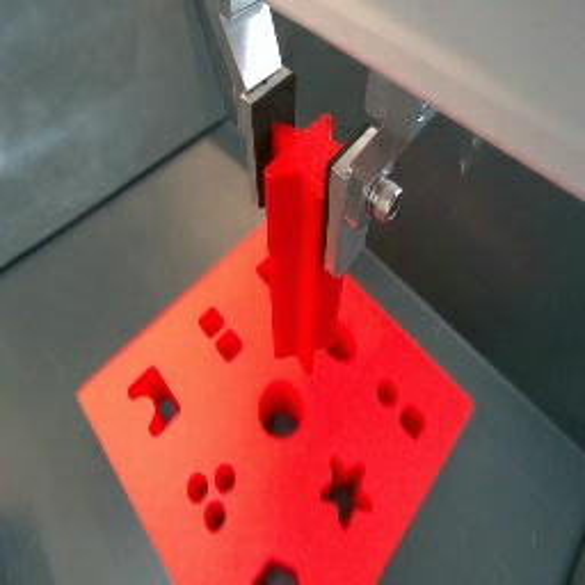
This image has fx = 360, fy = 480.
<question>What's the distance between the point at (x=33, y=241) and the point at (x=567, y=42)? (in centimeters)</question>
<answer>48.9 centimeters.</answer>
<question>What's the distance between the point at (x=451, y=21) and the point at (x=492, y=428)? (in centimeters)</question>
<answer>34.4 centimeters.</answer>
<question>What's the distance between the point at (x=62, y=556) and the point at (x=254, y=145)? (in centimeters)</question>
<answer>29.3 centimeters.</answer>
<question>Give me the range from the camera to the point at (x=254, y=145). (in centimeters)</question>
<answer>13.4 centimeters.</answer>
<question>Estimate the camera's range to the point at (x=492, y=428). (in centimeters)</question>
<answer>33.4 centimeters.</answer>
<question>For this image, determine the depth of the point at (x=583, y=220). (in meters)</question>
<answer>0.257 meters.</answer>
